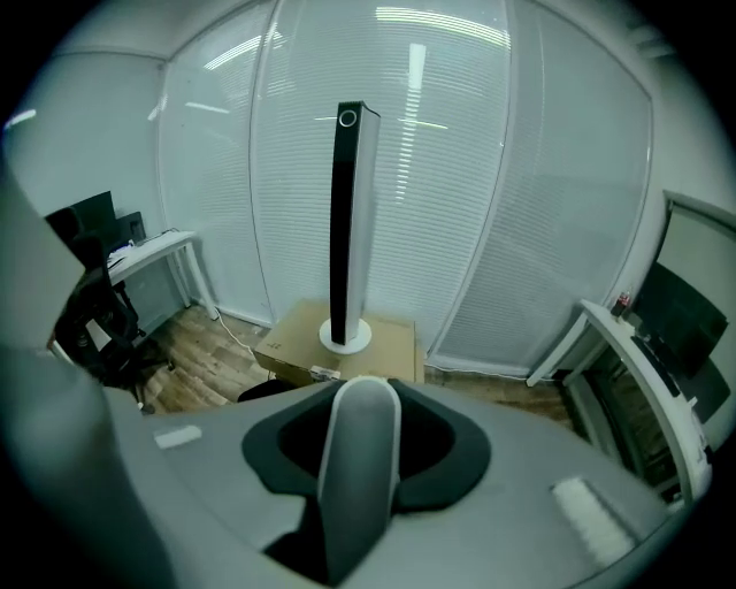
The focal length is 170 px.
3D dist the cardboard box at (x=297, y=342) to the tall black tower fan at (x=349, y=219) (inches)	22.6
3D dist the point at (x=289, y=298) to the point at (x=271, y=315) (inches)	10.9
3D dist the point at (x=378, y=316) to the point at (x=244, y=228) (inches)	37.2
